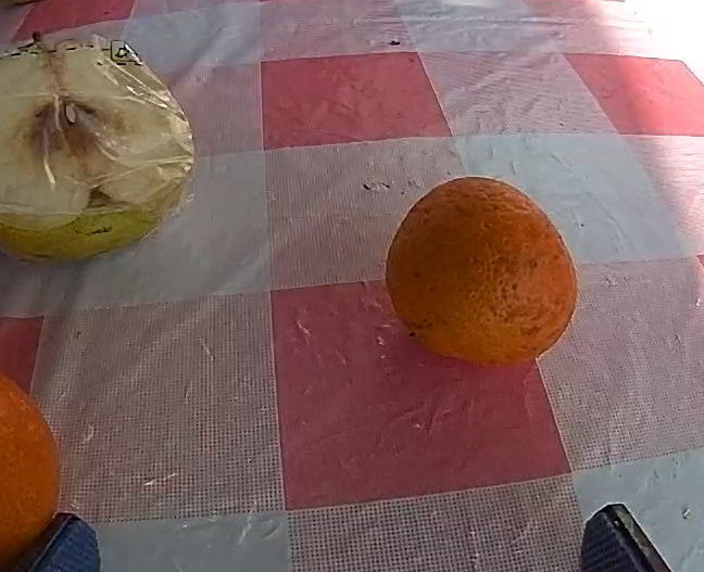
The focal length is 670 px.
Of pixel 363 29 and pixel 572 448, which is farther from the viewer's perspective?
pixel 363 29

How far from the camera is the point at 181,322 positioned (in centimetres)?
15.2

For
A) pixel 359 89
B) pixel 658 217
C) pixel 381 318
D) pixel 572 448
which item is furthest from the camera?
pixel 359 89

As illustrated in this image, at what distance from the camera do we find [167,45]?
246mm

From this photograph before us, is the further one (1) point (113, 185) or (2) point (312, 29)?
(2) point (312, 29)

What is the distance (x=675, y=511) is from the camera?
0.392 feet

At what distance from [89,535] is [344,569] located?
4.7 cm

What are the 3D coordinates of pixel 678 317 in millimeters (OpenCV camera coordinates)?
(82, 7, 153)

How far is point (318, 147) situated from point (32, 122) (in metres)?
0.08

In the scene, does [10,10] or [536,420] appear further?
[10,10]

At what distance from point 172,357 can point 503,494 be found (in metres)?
0.08

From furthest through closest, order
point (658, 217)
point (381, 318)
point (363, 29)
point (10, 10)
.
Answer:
1. point (10, 10)
2. point (363, 29)
3. point (658, 217)
4. point (381, 318)

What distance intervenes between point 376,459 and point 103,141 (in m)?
0.10

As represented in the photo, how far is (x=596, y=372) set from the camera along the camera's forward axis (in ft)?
0.47

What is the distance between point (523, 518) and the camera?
120 mm

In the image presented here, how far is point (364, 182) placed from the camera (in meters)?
0.18

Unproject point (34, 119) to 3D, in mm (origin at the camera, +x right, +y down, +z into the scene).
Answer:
(-77, -42, 148)

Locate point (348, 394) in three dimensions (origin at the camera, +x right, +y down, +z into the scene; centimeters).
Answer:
(-0.1, 2.3, 13.9)

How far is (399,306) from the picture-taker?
13.3 cm

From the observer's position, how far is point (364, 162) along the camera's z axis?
192 mm

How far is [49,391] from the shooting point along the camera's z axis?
0.14 meters

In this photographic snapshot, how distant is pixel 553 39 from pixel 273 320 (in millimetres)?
177

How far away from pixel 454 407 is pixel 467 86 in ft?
0.42
